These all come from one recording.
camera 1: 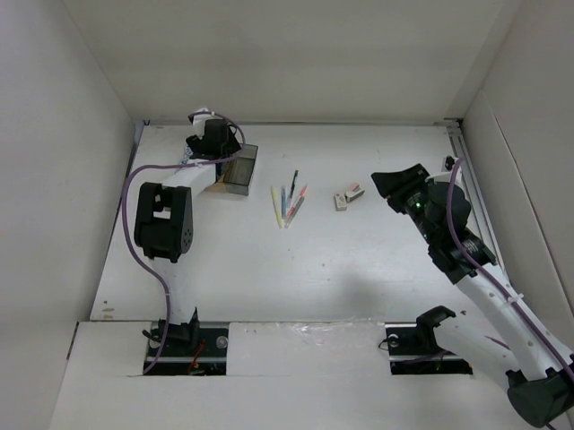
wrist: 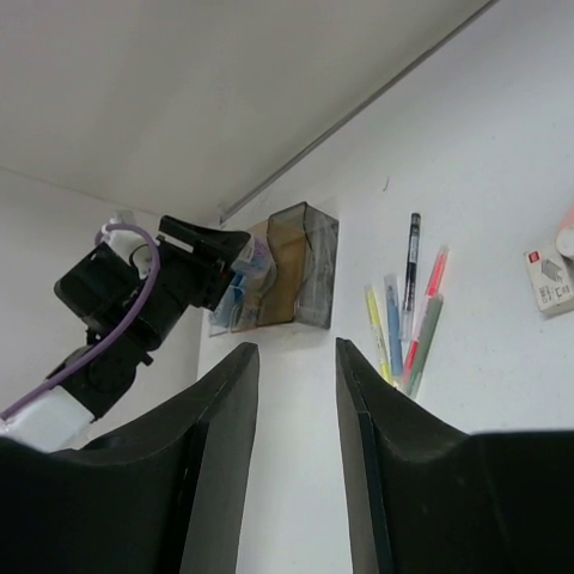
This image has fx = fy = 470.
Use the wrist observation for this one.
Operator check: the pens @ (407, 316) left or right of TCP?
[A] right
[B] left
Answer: A
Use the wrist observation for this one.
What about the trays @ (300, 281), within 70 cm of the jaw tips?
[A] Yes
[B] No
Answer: A
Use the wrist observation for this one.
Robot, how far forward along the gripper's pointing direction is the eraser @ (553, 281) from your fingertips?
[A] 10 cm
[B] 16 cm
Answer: B
